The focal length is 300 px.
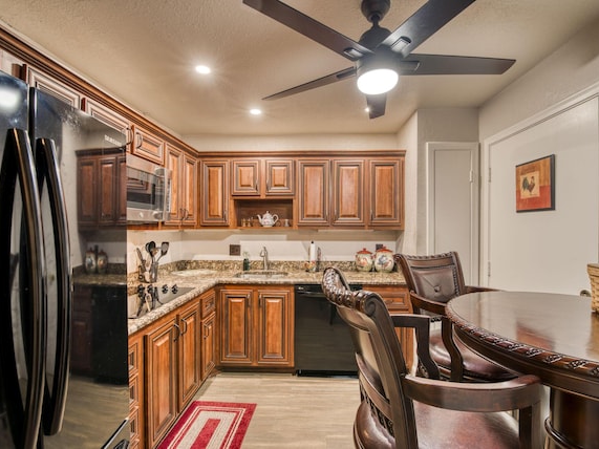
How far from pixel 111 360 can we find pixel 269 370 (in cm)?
201

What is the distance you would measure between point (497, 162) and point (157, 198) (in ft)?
9.26

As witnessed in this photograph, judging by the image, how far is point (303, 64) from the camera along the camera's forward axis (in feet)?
6.64

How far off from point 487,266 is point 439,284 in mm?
1039

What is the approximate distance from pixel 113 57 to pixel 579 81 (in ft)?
9.35

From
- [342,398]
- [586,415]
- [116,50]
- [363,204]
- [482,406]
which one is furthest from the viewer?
[363,204]

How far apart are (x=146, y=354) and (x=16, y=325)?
1096 millimetres

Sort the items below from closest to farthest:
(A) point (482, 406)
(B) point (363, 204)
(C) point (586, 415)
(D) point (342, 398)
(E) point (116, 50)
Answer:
(A) point (482, 406), (C) point (586, 415), (E) point (116, 50), (D) point (342, 398), (B) point (363, 204)

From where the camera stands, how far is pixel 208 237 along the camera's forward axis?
3.68m

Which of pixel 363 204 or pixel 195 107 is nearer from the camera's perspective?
pixel 195 107

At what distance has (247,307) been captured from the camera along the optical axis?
287 centimetres

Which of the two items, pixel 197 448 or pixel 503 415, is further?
pixel 197 448

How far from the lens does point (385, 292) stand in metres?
2.79

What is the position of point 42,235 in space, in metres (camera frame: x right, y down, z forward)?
(-0.68, 0.03, 0.79)

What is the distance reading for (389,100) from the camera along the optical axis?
262 centimetres

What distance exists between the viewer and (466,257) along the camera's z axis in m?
2.82

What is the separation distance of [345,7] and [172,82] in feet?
4.67

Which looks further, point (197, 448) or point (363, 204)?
point (363, 204)

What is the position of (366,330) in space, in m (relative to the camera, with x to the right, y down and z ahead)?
(0.19, 0.31, 0.86)

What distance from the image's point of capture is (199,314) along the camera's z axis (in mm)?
2506

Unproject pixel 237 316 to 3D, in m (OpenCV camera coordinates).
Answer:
(-0.60, 0.89, 2.88)

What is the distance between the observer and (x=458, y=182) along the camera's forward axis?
282cm

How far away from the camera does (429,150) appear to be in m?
2.84
